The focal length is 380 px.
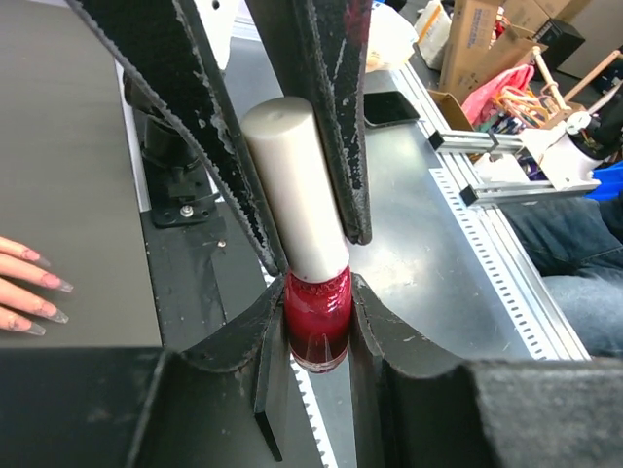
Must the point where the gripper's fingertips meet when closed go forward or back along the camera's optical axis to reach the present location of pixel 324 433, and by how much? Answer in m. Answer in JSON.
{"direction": "forward", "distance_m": 0.213}

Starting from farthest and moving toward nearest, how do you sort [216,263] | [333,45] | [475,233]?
[475,233] → [216,263] → [333,45]

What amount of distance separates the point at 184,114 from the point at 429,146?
2.298 ft

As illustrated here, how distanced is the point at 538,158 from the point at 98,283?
0.81 m

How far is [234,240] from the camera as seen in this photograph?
0.43m

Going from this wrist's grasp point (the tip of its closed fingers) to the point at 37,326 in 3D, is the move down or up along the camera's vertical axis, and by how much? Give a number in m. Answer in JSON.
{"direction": "down", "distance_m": 0.056}

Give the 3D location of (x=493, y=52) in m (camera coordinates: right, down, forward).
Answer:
(1.176, -1.214, 2.507)

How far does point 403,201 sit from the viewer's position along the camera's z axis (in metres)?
0.59

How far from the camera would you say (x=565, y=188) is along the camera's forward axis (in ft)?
2.43

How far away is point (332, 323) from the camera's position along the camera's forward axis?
0.11 metres

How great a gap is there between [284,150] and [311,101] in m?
0.01

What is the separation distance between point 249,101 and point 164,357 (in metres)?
0.58

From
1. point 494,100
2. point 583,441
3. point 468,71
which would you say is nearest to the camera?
point 583,441

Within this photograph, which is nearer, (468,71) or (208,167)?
(208,167)

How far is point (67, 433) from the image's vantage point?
3.0 centimetres

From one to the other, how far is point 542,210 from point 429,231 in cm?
45.4

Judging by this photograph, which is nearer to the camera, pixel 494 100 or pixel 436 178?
pixel 436 178

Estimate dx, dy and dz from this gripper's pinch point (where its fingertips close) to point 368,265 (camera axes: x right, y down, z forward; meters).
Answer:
(0.066, 0.021, 0.344)

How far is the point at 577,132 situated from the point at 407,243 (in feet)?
1.49

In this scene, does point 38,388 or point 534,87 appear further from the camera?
point 534,87

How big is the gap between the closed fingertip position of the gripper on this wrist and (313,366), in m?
0.04

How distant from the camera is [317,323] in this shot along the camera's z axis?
105 millimetres

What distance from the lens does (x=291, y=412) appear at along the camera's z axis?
358 millimetres

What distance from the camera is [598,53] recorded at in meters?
3.41

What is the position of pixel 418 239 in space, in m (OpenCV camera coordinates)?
(0.149, 0.007, 0.559)

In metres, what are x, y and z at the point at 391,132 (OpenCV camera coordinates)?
(0.134, -0.183, 0.677)

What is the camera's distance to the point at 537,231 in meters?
0.87
